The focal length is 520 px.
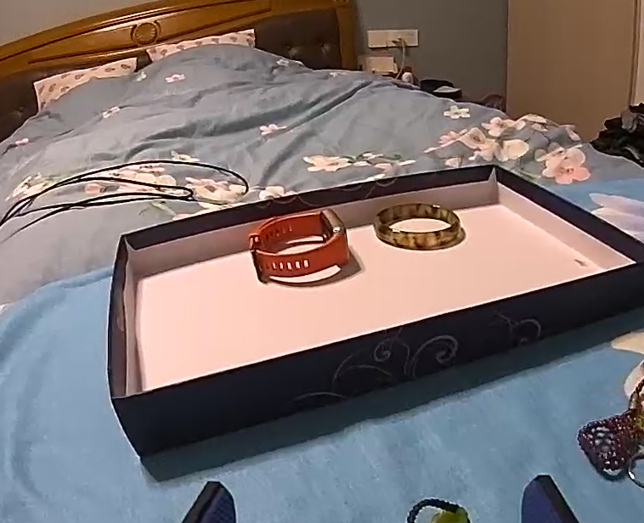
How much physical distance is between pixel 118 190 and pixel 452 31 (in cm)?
223.6

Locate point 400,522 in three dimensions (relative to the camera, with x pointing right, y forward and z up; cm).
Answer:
(2.6, 16.2, -8.9)

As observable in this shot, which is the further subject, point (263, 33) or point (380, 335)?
point (263, 33)

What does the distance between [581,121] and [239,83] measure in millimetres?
1506

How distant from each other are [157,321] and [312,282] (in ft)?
0.32

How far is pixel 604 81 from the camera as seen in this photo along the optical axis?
1.92 m

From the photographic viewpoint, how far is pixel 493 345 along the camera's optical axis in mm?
238

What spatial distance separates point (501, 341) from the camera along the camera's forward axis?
239 millimetres

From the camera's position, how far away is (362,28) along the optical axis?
2338 millimetres

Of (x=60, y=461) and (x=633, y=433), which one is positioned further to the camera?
(x=60, y=461)

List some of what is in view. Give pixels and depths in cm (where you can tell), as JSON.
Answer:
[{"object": "orange watch band", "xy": [301, 249]}, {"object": "mottled yellow bangle", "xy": [420, 225]}, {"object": "black cable", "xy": [95, 202]}, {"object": "dark blue tray", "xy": [375, 372], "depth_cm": 22.2}, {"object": "wooden headboard", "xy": [155, 32], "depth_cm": 203.1}, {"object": "key ring", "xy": [618, 444]}]

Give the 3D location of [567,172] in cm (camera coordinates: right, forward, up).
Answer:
(39.1, 78.0, 15.7)

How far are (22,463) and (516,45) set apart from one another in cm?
280.2

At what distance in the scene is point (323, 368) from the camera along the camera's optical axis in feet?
0.69

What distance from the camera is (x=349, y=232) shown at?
381 mm

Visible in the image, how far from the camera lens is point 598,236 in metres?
0.31

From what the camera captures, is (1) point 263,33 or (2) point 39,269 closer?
(2) point 39,269

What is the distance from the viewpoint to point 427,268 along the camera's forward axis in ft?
1.06
